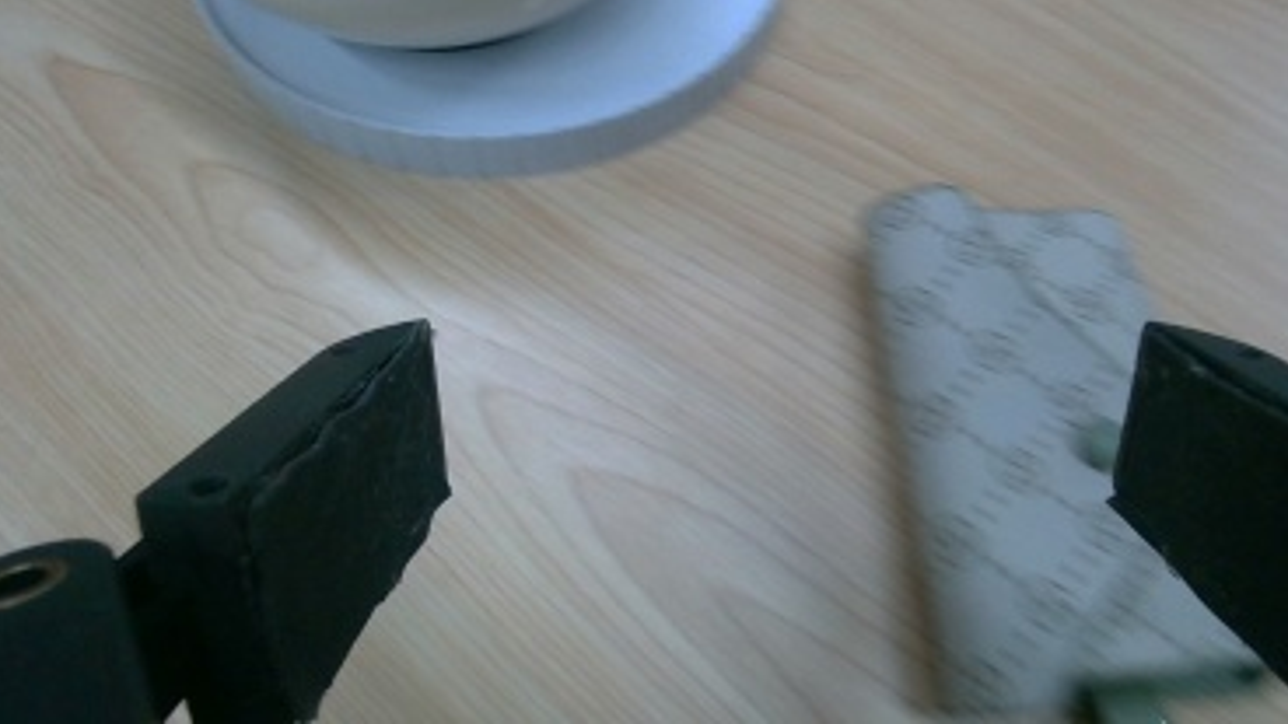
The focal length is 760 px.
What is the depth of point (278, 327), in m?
0.170
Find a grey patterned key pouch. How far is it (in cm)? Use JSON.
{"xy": [1065, 610], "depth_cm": 12.9}
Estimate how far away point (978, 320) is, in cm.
15.6
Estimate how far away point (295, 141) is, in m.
0.194
